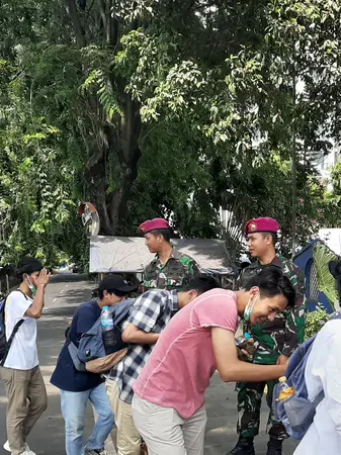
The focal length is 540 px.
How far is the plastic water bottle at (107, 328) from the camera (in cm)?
339.5
